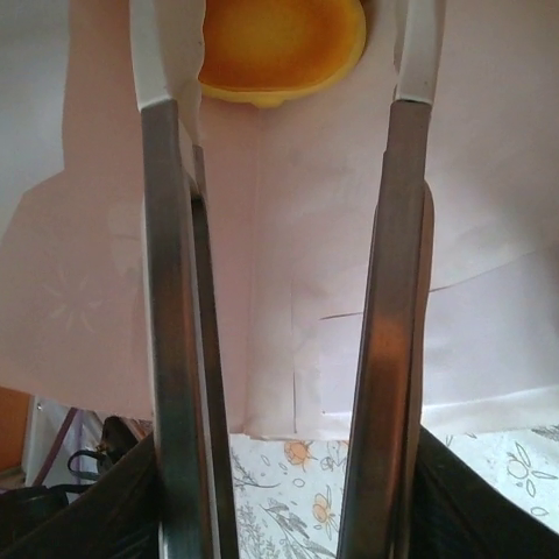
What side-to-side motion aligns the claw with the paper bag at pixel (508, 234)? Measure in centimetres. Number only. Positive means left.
-9.6

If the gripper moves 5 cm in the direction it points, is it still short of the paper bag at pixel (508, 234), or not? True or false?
true

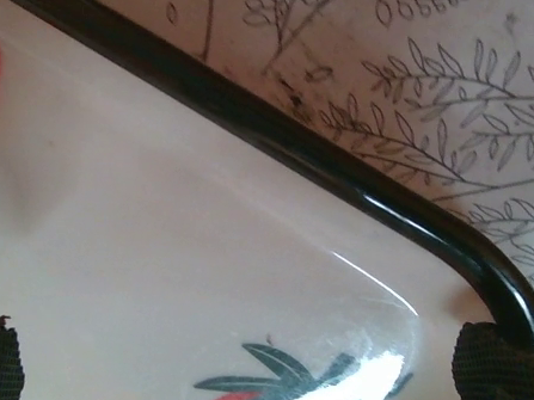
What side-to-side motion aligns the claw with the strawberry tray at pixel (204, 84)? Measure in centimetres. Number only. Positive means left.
0.7

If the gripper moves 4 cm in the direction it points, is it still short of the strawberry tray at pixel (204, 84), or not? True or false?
false

